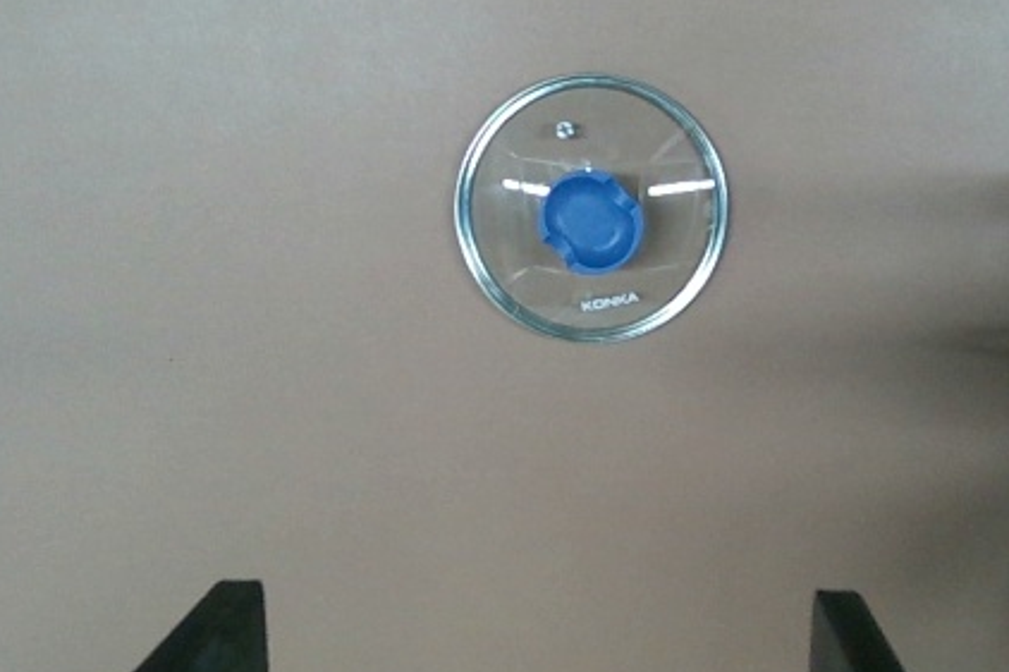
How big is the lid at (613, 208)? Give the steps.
Real span ≈ 17.3 cm
Endpoints: (455, 208), (725, 208)
Span in the image = 725 − 455 = 270 px
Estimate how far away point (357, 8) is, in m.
0.573
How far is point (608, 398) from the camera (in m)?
0.622
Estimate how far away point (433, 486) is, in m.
0.634
